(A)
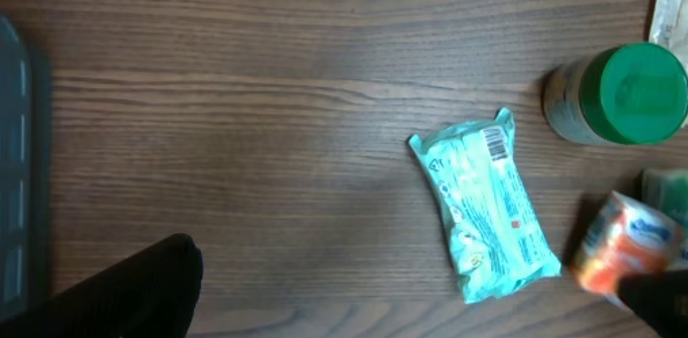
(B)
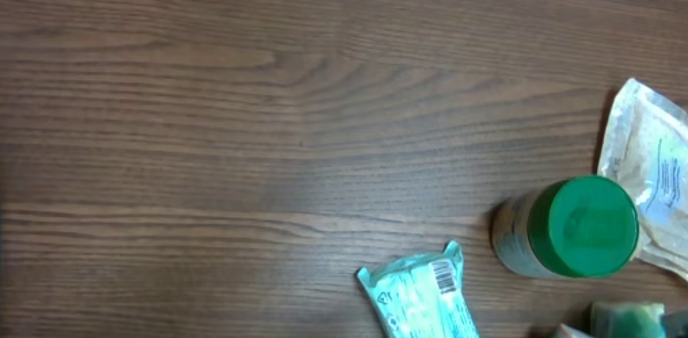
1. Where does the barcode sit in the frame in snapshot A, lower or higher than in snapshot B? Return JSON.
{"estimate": "higher"}
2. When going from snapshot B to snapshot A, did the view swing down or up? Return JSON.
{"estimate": "down"}
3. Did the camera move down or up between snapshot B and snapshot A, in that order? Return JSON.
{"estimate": "down"}
